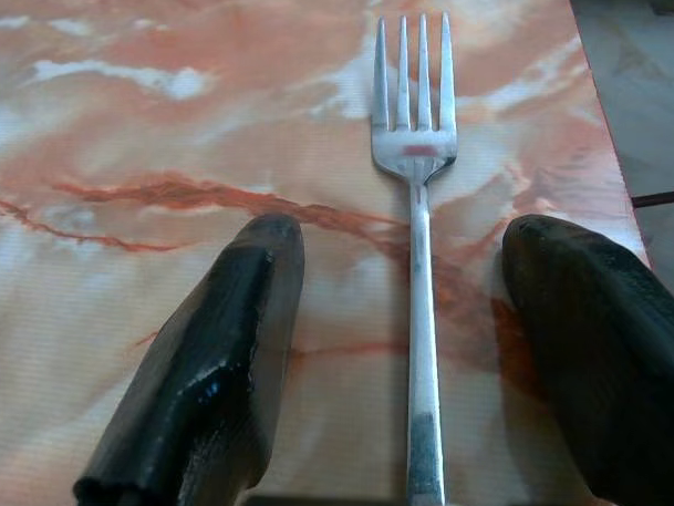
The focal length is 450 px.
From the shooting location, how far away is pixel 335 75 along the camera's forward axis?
0.459 ft

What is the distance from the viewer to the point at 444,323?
3.77 inches

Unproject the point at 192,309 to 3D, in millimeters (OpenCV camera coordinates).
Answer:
(-21, 8, 65)

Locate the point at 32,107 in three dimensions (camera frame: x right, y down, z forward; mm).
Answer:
(-101, -48, 150)

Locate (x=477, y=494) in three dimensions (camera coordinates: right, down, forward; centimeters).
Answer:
(2.4, 4.2, 7.9)

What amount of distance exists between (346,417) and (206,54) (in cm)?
13.0

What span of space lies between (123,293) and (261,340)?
61 mm

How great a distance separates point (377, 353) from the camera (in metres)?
0.09

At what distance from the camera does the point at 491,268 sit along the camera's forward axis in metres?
0.10

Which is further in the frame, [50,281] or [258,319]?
[50,281]

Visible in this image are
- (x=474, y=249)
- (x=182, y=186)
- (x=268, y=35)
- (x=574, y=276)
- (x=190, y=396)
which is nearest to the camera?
(x=190, y=396)

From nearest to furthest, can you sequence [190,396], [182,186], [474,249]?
[190,396]
[474,249]
[182,186]

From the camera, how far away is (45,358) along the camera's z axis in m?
0.10

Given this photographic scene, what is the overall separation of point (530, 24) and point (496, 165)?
61 mm

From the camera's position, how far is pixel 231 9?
16.8cm

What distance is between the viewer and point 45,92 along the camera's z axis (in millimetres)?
154

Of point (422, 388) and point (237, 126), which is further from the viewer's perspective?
point (237, 126)

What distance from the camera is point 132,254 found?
0.372ft

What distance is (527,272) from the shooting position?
9.2cm

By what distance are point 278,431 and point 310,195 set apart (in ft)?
0.19

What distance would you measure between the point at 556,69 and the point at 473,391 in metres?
0.10

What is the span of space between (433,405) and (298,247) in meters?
0.04

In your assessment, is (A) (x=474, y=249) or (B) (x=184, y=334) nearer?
(B) (x=184, y=334)
